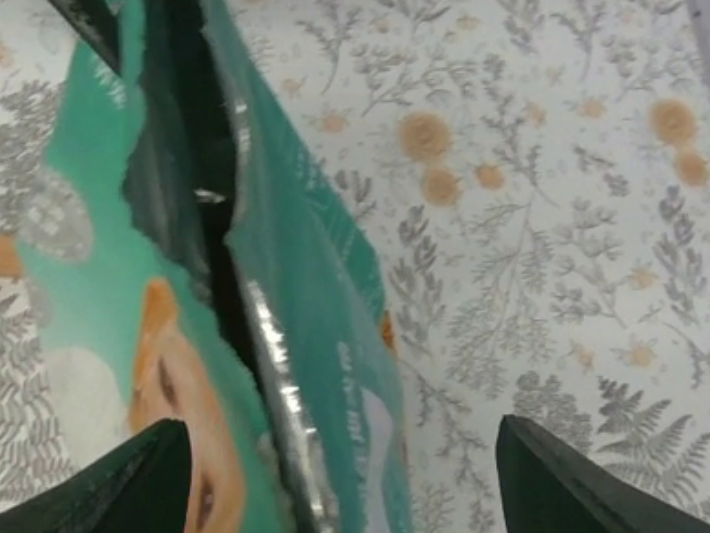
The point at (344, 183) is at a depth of 22.0 inches.
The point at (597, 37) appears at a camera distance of 25.3 inches.
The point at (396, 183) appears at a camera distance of 22.3 inches.
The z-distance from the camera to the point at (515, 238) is 22.4 inches.
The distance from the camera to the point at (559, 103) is 24.2 inches.
